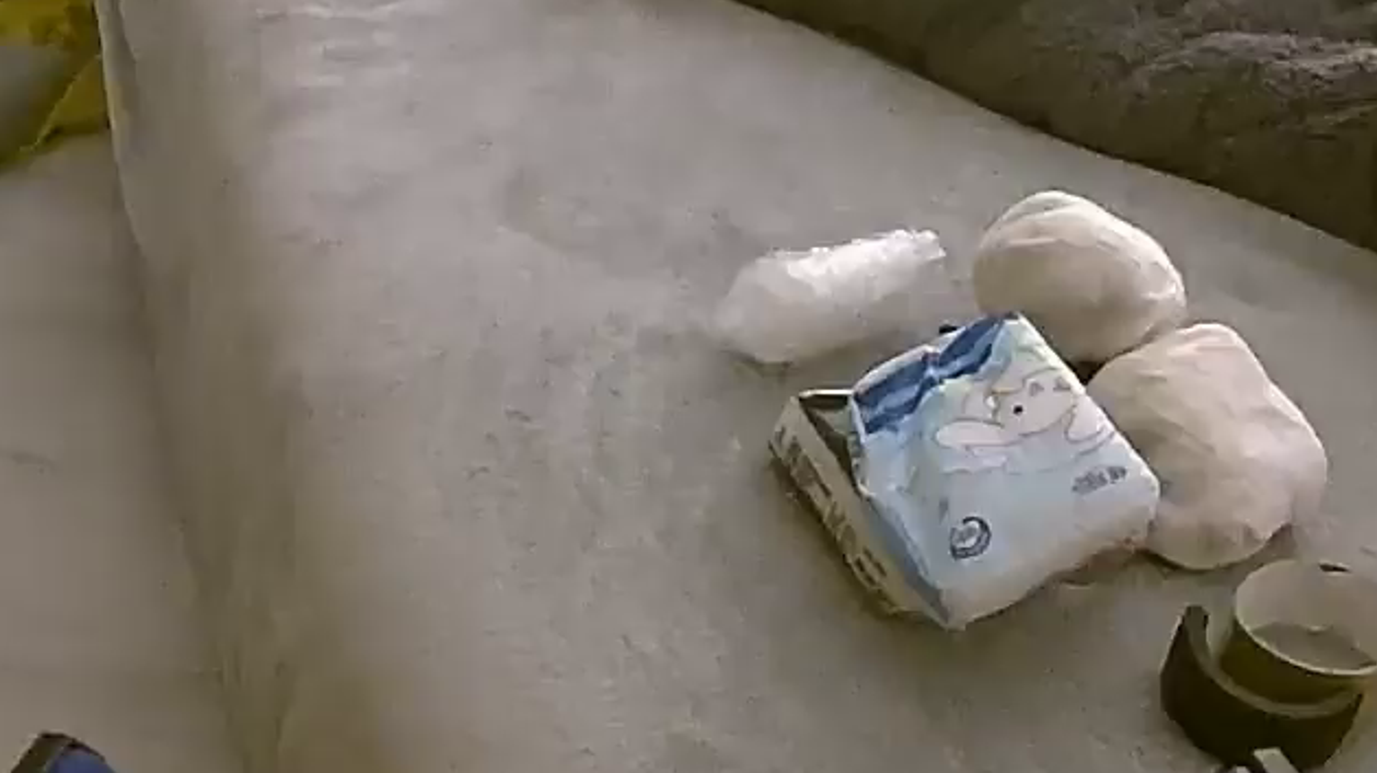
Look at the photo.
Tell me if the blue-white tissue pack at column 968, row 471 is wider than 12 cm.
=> nope
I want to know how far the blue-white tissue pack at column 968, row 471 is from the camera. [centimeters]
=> approx. 30.2 cm
